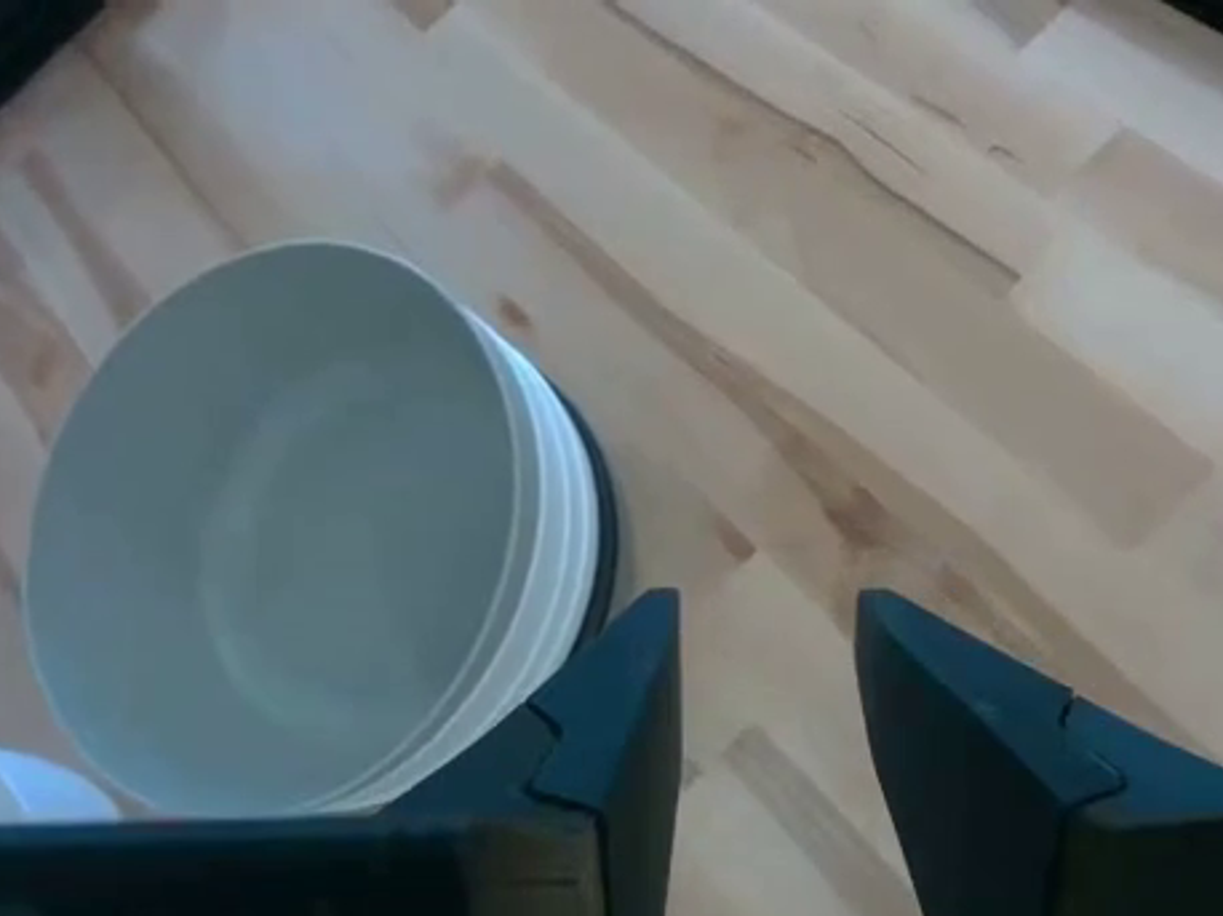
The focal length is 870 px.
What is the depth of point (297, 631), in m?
0.30
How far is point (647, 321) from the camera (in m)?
0.37
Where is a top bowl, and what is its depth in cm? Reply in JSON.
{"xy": [273, 556], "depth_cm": 30.0}
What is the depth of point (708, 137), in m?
0.39
